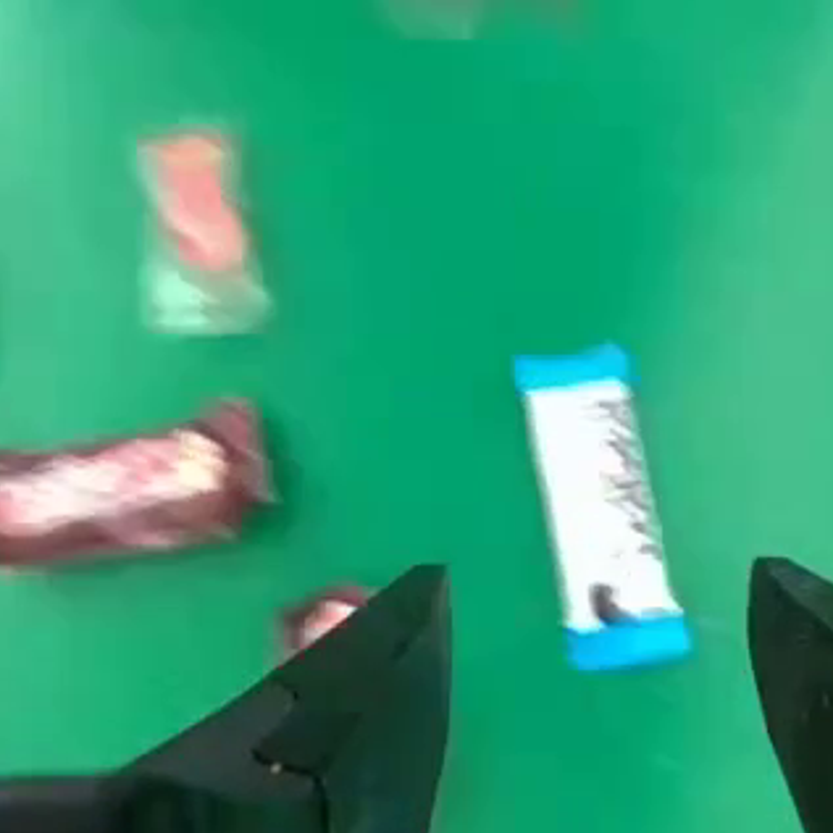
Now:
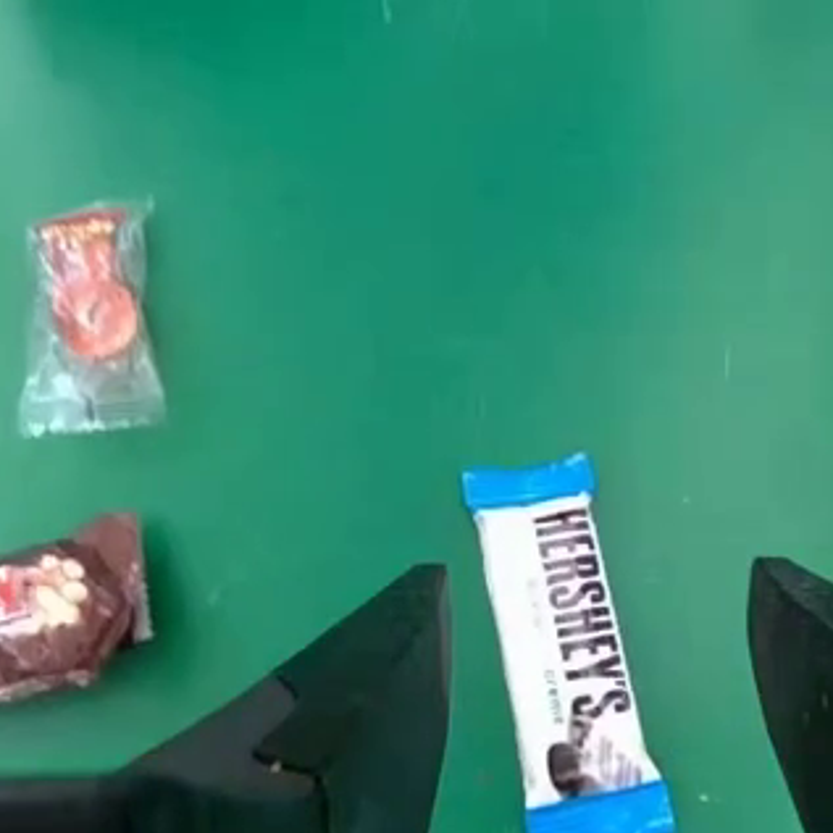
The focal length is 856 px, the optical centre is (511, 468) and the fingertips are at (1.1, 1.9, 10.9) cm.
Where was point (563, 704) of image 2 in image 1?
[602, 551]
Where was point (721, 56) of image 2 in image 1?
out of view
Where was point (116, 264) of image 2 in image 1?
[220, 188]
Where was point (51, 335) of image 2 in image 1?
[167, 243]
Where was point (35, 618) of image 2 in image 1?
[179, 484]
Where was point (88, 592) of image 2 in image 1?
[218, 465]
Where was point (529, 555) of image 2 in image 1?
[572, 433]
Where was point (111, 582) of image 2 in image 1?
[237, 457]
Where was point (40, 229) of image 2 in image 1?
[144, 146]
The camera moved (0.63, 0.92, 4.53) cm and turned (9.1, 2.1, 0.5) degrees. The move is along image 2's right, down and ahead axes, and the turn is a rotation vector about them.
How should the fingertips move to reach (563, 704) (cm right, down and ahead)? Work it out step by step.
Same point in image 1: (602, 551)
Lens distortion: small, but the point shifts too little to triangulate reliably
Estimated depth ≈ 20.7 cm
Right of the camera = (x - centre x) × depth / focal length = (563 - 511) × 20.7 / 856 = 1.3 cm
Down from the camera = (y - centre y) × depth / focal length = (704 - 468) × 20.7 / 856 = 5.7 cm
Offset = (right, down, depth) - fingertips = (1.3, 5.7, 20.7) - (1.1, 1.9, 10.9) = (0.2, 3.8, 9.8) cm
Between the fingers? no
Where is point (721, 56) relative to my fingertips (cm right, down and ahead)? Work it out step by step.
Same point in image 1: out of view, so can't triangulate
Estimated depth ≈ 27.0 cm
Right of the camera = (x - centre x) × depth / focal length = (721 - 511) × 27.0 / 856 = 6.6 cm
Down from the camera = (y - centre y) × depth / focal length = (56 - 468) × 27.0 / 856 = -13.0 cm
Offset = (right, down, depth) - fingertips = (6.6, -13.0, 27.0) - (1.1, 1.9, 10.9) = (5.5, -14.9, 16.1) cm
Between the fingers? no
